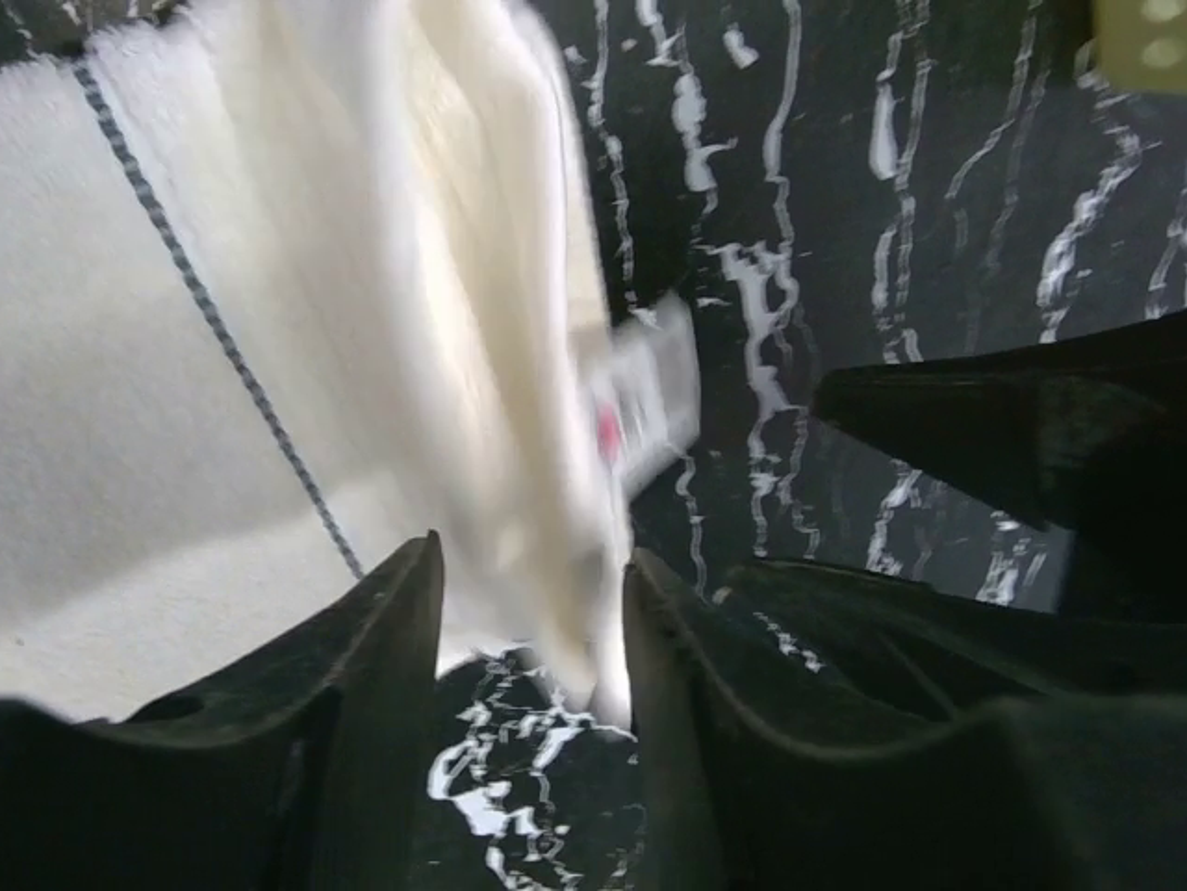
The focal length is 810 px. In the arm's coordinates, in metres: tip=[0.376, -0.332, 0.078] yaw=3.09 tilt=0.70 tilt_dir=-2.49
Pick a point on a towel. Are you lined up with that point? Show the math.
Towel: at (190, 325)
Going straight down, the gripper lands at: (436, 473)
Gap right in the picture ≈ -0.044 m
Gap up in the picture ≈ 0.040 m
Picture right, in the arm's axes = (cos(yaw), sin(yaw)) = (cos(3.09), sin(3.09)) = (-0.999, 0.052)
Picture up, in the arm's axes = (-sin(yaw), cos(yaw)) = (-0.052, -0.999)
Move = gap right × picture right + gap up × picture up = -0.044 × (-0.999, 0.052) + 0.040 × (-0.052, -0.999) = (0.042, -0.042) m
New position = tip + move = (0.376, -0.332) + (0.042, -0.042) = (0.418, -0.374) m
Length of the move = √(0.042² + (-0.042)²) = 0.059 m
Lined up (within 0.02 m)? 0.059 ≥ 0.02, so no
